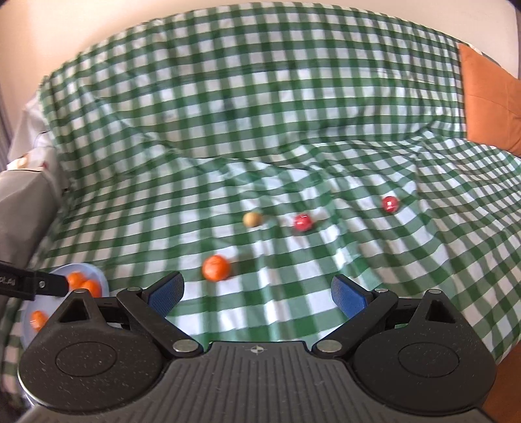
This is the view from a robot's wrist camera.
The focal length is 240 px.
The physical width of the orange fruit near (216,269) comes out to 0.04 m.
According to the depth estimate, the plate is 0.33 m from the camera.
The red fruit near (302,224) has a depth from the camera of 0.39 m.
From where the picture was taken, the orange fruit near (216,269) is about 0.32 m away.
